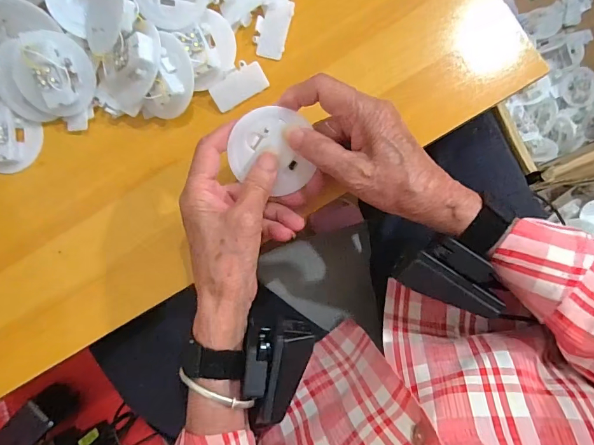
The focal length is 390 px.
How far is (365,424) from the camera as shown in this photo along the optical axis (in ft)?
0.843

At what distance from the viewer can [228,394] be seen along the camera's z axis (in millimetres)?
262

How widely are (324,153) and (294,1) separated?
15.2cm

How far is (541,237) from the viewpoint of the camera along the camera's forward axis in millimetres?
246

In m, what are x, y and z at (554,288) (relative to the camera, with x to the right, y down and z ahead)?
(0.155, 0.040, 0.237)

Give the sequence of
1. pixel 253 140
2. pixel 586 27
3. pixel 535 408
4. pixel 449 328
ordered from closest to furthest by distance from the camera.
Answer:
1. pixel 535 408
2. pixel 253 140
3. pixel 449 328
4. pixel 586 27

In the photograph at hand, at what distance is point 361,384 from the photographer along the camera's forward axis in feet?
0.962

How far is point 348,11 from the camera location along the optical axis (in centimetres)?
32.2

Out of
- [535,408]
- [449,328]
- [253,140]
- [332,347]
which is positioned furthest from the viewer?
[332,347]

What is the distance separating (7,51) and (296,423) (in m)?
0.390

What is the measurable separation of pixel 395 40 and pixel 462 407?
267 millimetres

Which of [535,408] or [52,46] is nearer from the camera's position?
[535,408]

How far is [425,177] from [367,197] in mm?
39

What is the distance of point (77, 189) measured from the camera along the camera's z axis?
0.362 m

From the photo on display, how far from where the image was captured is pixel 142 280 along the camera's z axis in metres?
0.347

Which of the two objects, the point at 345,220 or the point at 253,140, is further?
the point at 345,220

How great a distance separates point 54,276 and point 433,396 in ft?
1.100

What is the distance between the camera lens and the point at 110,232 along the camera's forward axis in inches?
14.07

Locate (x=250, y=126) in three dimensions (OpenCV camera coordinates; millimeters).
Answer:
(-34, -69, 284)

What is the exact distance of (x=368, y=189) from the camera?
260 millimetres

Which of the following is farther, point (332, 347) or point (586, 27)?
point (586, 27)

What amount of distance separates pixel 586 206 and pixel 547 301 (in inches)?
17.24

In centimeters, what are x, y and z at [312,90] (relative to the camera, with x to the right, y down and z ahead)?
(1.0, -8.8, 26.2)
